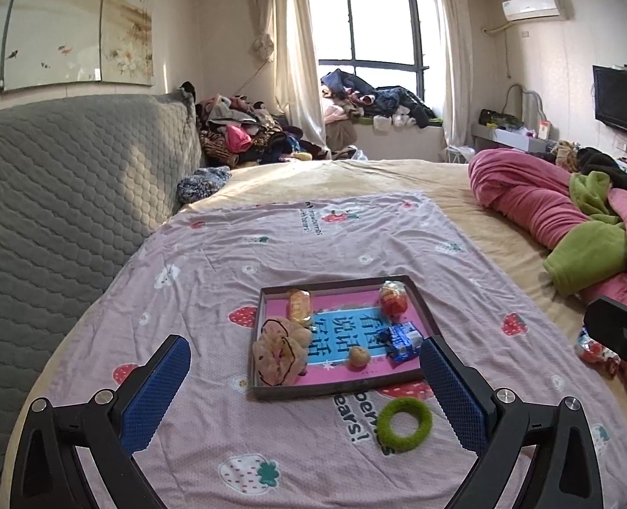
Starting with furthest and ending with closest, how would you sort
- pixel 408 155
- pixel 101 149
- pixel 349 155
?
pixel 408 155 → pixel 349 155 → pixel 101 149

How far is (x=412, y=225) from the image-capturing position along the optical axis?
2.566 feet

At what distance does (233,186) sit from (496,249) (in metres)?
1.18

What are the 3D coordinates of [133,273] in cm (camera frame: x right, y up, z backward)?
(-47.7, -4.9, -61.8)

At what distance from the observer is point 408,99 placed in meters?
2.54

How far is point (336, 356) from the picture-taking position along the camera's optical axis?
0.42 metres

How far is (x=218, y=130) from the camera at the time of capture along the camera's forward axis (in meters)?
1.70

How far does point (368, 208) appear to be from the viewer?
3.028ft

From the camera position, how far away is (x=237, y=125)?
5.650 feet

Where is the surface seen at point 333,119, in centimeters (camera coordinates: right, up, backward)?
(19.7, 132.6, -246.1)

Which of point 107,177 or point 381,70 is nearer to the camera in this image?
point 107,177

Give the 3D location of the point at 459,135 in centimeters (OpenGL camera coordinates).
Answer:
(162.2, 132.4, -253.3)

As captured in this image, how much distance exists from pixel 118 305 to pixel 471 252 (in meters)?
0.89

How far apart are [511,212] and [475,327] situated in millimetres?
602

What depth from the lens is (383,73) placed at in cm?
286.6

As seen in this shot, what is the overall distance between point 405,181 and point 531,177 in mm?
620

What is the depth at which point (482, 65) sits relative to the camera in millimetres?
2193

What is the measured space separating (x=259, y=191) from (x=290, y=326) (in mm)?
905

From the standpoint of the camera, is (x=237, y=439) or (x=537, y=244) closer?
(x=237, y=439)

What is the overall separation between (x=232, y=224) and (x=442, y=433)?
2.578 feet

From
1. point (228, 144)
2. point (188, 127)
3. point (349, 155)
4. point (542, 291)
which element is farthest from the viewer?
point (349, 155)

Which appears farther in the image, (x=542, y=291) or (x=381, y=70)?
(x=381, y=70)

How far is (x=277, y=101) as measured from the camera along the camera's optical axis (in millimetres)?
2298
